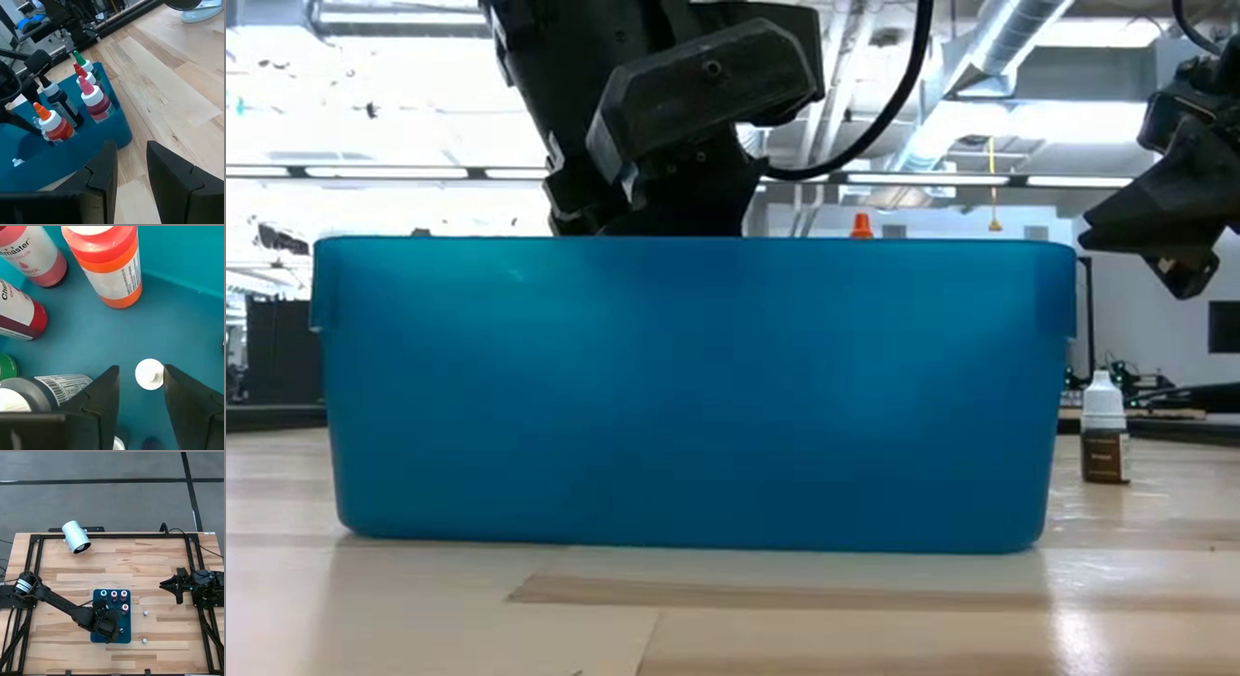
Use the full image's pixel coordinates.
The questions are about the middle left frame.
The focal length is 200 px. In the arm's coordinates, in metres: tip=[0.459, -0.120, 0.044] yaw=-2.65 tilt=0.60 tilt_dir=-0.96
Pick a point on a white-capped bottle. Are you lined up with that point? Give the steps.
White-capped bottle: at (148, 375)
Spot straight below the gripper: (143, 375)
Error right in the picture ≈ 0.004 m
Error up in the picture ≈ 0.000 m
Picture right, in the arm's axes = (cos(yaw), sin(yaw)) = (cos(-2.65), sin(-2.65)) = (-0.882, -0.472)
Picture up, in the arm's axes = (-sin(yaw), cos(yaw)) = (0.472, -0.882)
Move = error right × picture right + error up × picture up = 0.004 × (-0.882, -0.472) + 0.000 × (0.472, -0.882) = (-0.004, -0.002) m
New position = tip + move = (0.459, -0.120) + (-0.004, -0.002) = (0.455, -0.122) m
Distance to move = √((-0.004)² + (-0.002)²) = 0.004 m
Lined up (within 0.02 m)? 0.004 < 0.02, so yes
